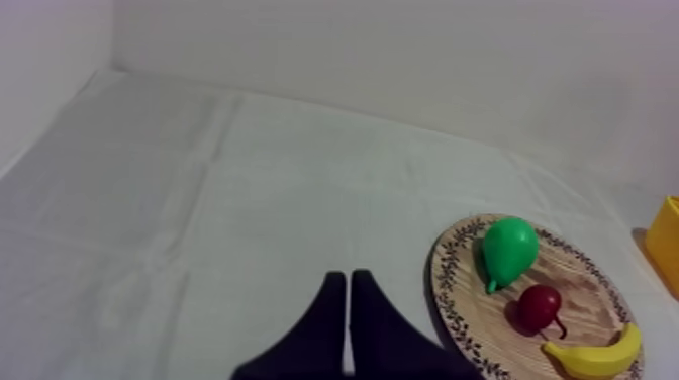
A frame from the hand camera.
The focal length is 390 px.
<question>When you look at this photo, can you tell me which of the two, the round wooden board seen at (486, 324) or the surface at (322, 134), is positioned farther away from the camera that took it?</question>
<answer>Looks like the surface at (322, 134).</answer>
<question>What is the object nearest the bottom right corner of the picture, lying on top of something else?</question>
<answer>It is a yellow banana, which looks like a toy.</answer>
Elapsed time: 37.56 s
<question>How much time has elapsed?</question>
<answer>The elapsed time is 37.56 s.</answer>
<question>In this picture, how far from the camera is the banana seen at (596, 355)?</question>
<answer>I'd say 31.5cm.</answer>
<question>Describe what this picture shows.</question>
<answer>A dark gripper points over a table with a pale covering, where a round wooden board holds what look like a toy green pear, a small red fruit or vegetable and a yellow banana, with part of a yellow object at the right edge.</answer>
<question>So is the surface at (159, 227) further from the camera than 50cm, would you say?</question>
<answer>No</answer>
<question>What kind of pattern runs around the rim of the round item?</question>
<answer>It has a dark pattern of leaves or vines.</answer>
<question>So how far away from us is the green pear seen at (508, 252) in this picture?</question>
<answer>40.0cm.</answer>
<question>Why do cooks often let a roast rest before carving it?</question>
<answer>Resting helps the meat keep more of its juices when it is cut.</answer>
